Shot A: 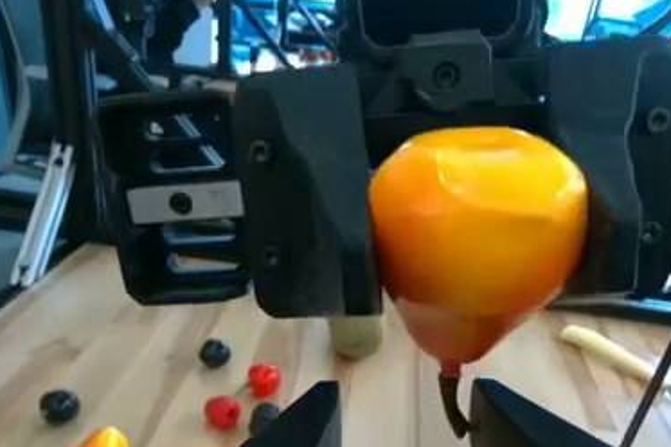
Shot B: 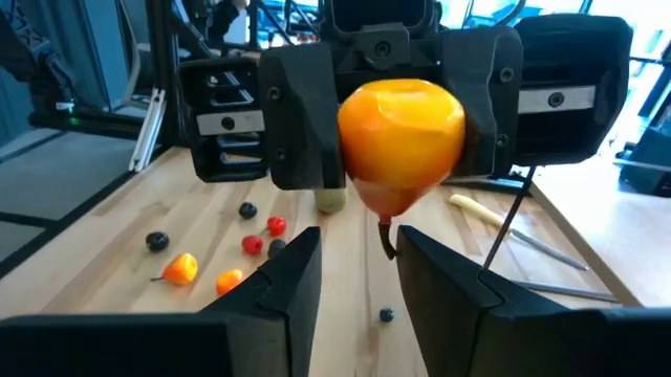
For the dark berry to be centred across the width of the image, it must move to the right.
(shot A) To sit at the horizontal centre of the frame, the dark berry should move right.
